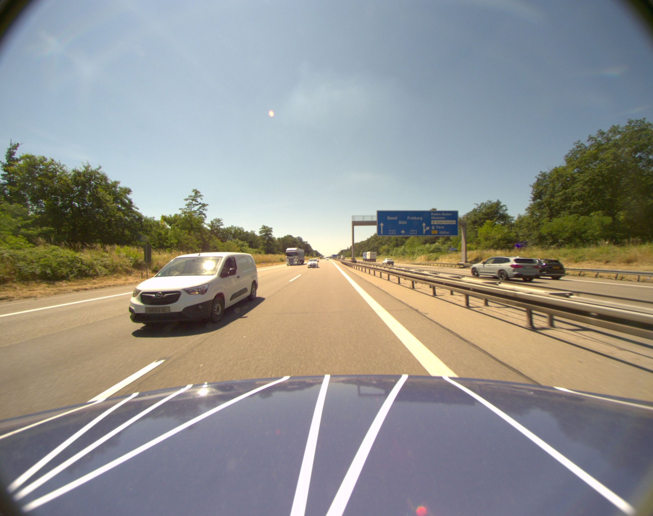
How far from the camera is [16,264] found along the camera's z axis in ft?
40.2

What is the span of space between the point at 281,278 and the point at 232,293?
12163 millimetres

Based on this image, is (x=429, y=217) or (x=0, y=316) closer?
(x=0, y=316)

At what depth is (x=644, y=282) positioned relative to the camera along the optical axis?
1625 cm

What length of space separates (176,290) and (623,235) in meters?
44.0

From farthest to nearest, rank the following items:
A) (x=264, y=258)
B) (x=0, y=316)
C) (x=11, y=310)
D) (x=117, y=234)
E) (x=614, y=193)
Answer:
(x=264, y=258), (x=117, y=234), (x=614, y=193), (x=11, y=310), (x=0, y=316)

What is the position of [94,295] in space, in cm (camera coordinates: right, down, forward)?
(-1237, 187, 1214)

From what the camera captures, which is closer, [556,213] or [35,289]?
[35,289]

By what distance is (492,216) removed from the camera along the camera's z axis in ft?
194

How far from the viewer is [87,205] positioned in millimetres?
24431

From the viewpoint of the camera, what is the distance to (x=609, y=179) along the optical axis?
1103 inches

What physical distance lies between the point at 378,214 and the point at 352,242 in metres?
6.65

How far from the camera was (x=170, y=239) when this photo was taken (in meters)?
34.9

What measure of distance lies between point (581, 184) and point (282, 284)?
118 ft

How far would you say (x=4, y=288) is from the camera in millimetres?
11117

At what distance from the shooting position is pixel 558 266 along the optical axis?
11.9 metres

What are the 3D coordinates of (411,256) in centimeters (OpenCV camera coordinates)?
(2682, -127, 7352)

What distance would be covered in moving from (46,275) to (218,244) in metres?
39.7

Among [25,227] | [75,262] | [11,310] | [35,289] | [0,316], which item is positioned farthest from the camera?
[25,227]

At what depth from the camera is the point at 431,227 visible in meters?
40.1

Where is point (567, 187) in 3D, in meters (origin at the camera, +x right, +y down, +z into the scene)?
(30.82, -9.35, 29.48)

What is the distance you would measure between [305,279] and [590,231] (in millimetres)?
32307

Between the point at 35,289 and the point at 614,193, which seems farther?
the point at 614,193
